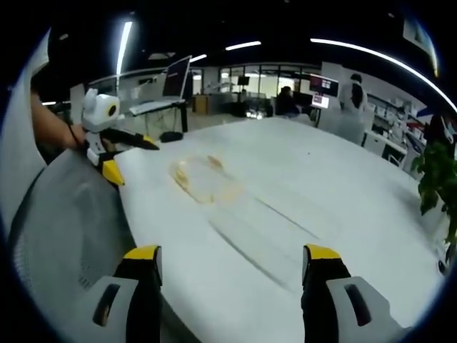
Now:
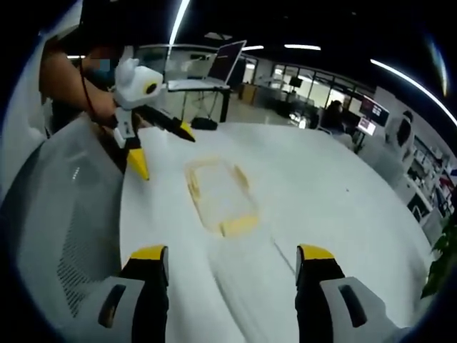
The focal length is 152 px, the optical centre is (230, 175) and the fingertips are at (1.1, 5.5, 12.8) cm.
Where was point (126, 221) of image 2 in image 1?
[129, 216]
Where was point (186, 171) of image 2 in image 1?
[169, 171]
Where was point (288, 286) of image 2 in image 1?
[283, 228]
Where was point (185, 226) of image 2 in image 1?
[182, 205]
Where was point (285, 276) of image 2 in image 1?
[278, 220]
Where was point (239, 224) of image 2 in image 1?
[224, 194]
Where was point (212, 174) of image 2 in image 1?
[191, 167]
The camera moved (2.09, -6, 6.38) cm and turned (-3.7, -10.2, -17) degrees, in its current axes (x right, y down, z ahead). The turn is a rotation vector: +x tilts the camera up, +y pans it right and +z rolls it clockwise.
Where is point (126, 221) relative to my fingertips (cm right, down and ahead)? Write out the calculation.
Match in image 1: (129, 216)
Lens distortion: too large to triangulate
Depth ≈ 20.0 cm
Right of the camera ≈ -17.4 cm
Down from the camera ≈ 7.6 cm
From the fingertips = (right, down, depth) - fingertips = (-17.4, 7.6, 20.0) - (1.1, 5.5, 12.8) = (-18.5, 2.1, 7.2) cm
Between the fingers? no
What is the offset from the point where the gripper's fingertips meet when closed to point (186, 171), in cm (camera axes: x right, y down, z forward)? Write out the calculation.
Match in image 1: (169, 171)
Lens distortion: too large to triangulate
Depth ≈ 32.8 cm
Right of the camera ≈ -9.9 cm
Down from the camera ≈ -0.9 cm
From the fingertips = (right, down, depth) - fingertips = (-9.9, -0.9, 32.8) - (1.1, 5.5, 12.8) = (-11.0, -6.4, 20.0) cm
Between the fingers? no
